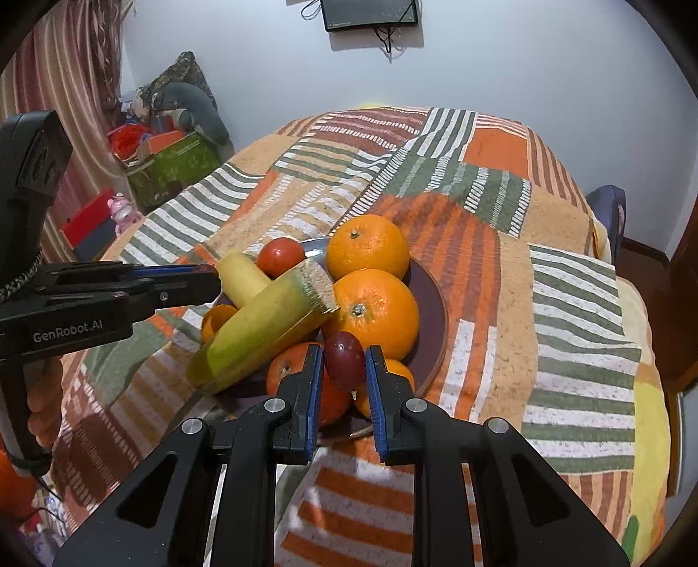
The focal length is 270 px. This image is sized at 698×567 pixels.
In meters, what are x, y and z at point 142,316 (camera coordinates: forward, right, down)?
(0.095, -0.087, 0.012)

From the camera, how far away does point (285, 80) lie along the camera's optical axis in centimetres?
102.2

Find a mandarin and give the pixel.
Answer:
[401,371]

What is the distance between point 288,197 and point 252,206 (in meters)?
0.059

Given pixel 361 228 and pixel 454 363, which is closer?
pixel 454 363

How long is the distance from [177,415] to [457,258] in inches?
10.70

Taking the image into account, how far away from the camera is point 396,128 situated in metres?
0.440

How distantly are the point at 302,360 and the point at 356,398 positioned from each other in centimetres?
3.6

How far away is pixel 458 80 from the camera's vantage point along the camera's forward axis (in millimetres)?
813

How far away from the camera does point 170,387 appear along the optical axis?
0.180 meters

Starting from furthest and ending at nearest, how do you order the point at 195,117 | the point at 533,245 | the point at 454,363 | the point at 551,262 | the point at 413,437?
1. the point at 195,117
2. the point at 533,245
3. the point at 551,262
4. the point at 454,363
5. the point at 413,437

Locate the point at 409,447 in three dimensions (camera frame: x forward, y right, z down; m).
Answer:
(0.064, 0.019, 0.044)

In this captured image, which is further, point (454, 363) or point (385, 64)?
point (385, 64)

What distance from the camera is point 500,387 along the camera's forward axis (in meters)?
0.144

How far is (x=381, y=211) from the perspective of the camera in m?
0.305

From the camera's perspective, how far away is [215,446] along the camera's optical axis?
0.062 metres

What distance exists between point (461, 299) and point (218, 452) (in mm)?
195

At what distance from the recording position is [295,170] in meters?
0.404
